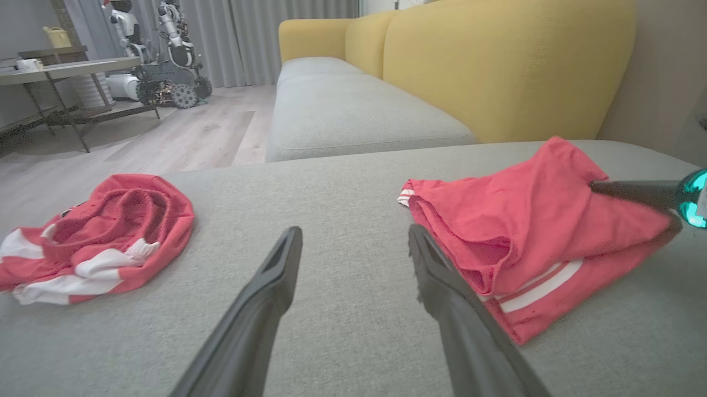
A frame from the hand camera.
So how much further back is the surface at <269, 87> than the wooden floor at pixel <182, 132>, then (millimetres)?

Something like 1364 mm.

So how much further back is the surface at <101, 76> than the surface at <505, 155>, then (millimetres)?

Something like 1971 mm.

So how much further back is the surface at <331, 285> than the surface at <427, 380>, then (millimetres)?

Something like 56 mm.

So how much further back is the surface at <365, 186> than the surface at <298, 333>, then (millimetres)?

Something like 171 mm.

